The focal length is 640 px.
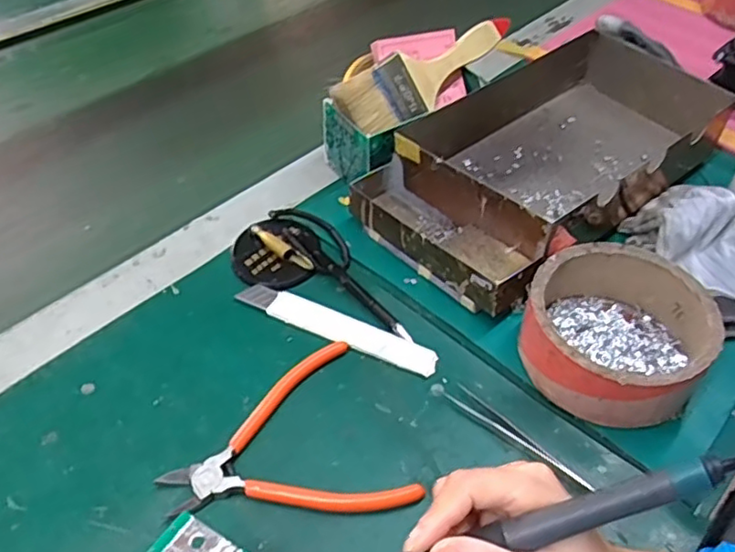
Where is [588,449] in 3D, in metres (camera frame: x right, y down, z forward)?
(0.142, 0.111, 0.395)

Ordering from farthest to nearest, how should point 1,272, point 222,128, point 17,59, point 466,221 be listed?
point 17,59 > point 222,128 > point 1,272 > point 466,221

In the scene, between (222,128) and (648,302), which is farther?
(222,128)

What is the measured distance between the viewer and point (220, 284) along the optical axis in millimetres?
494

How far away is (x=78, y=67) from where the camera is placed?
0.742m

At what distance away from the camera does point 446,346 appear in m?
0.449

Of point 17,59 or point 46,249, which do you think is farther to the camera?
point 17,59

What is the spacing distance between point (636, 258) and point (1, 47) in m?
0.722

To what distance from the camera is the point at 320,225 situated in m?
0.528

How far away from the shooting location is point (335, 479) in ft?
1.265

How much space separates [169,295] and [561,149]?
0.370 metres

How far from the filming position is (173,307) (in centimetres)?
48.1

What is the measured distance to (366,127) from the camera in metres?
0.533

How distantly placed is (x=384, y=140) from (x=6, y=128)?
0.398 meters

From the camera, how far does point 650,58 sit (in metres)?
0.598

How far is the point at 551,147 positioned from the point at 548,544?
1.386 ft

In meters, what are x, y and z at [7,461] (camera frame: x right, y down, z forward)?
(-0.217, 0.113, 0.400)

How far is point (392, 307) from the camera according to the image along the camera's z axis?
47.2 centimetres

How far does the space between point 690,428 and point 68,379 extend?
1.351 ft

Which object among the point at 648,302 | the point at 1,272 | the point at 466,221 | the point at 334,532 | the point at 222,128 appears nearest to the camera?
the point at 334,532

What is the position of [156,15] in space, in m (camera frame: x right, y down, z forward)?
(-0.250, -0.311, 0.801)

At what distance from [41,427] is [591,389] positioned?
346 mm

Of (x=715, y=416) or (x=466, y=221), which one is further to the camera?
(x=466, y=221)
